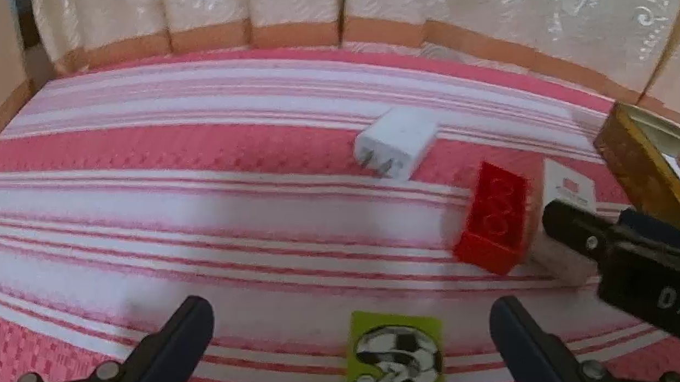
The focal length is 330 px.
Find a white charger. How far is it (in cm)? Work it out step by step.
Location: (397, 149)
Edge pixels: (372, 123), (424, 154)
Size in the image = √((424 − 372)² + (154 − 123)²) = 61 px
True size ≈ 3.6 cm
Depth = focal length × true size / size in the image = 330 × 3.6 / 61 = 19.5 cm
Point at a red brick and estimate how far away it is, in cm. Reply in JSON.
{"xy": [495, 219], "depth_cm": 15.5}
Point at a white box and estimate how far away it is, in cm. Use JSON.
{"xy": [568, 191], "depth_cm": 17.0}
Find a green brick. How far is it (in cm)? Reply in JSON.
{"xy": [393, 377], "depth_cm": 9.1}
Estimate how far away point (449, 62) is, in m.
0.345
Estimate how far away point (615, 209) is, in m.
0.204
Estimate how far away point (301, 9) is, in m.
0.294
